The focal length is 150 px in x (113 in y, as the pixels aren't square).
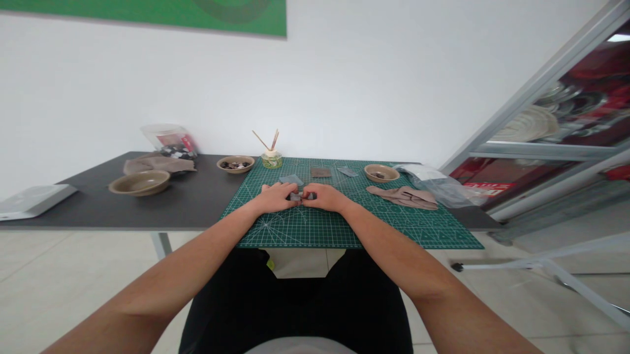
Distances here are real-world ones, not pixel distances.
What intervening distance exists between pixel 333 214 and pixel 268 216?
0.159 metres

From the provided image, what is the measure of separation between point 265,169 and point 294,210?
249 millimetres

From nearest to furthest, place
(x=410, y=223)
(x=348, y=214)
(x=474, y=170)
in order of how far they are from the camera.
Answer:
(x=348, y=214) → (x=410, y=223) → (x=474, y=170)

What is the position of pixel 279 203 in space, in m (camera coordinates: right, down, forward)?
(-0.074, 0.079, 0.348)

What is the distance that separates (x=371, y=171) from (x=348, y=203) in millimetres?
252

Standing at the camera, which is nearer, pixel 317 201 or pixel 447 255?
pixel 317 201

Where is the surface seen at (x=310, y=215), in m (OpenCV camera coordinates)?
(-0.006, 0.124, 0.381)

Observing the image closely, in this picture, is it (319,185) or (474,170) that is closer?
(319,185)

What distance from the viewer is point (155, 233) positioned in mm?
702

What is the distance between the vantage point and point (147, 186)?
0.423 meters

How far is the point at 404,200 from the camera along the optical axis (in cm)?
43.1

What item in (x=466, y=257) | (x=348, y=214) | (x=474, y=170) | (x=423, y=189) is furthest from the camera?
(x=474, y=170)

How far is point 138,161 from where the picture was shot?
462mm

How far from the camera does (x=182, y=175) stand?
0.477 metres

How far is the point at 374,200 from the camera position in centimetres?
44.1

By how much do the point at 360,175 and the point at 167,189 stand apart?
59.1 cm

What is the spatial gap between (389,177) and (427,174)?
113mm

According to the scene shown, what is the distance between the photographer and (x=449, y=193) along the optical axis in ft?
1.541

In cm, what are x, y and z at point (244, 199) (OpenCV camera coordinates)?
(-18.2, 7.9, 41.1)

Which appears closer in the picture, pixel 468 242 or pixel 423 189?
pixel 468 242

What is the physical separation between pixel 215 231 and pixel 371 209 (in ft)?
1.179

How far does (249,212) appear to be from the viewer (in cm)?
31.9

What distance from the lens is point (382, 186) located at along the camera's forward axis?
0.509 meters
